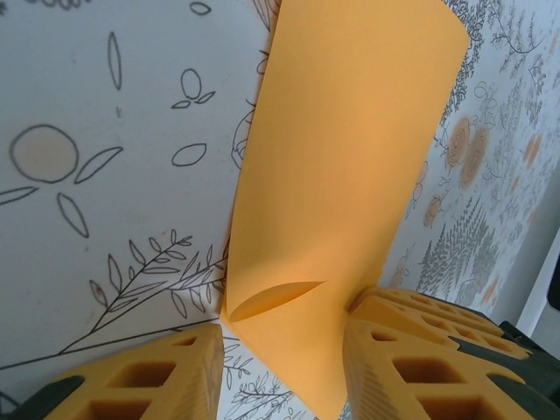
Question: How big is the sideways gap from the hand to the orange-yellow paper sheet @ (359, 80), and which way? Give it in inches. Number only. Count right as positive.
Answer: 0.9

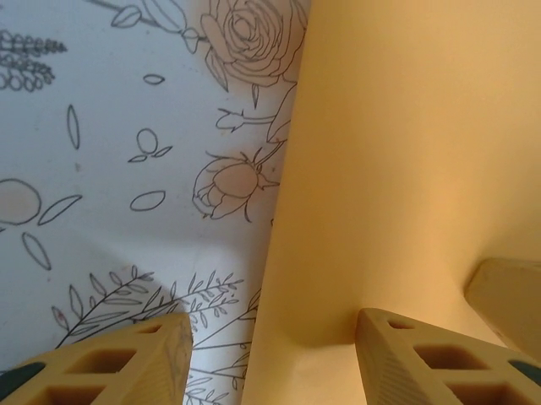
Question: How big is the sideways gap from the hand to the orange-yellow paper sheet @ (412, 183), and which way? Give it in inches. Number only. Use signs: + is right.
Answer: 1.4

